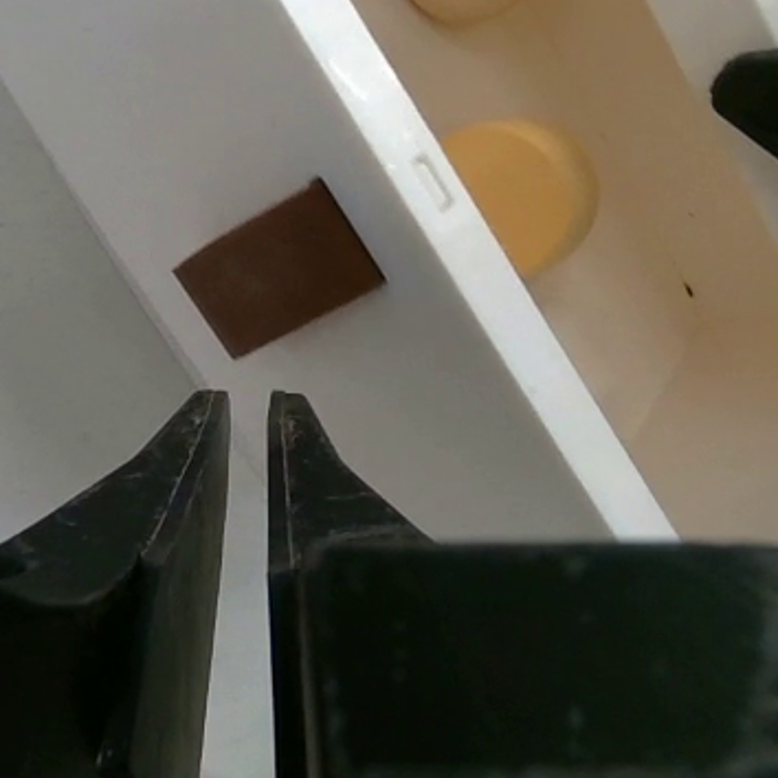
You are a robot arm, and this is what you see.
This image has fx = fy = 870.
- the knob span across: 0.8 in.
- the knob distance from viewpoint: 5.7 in.
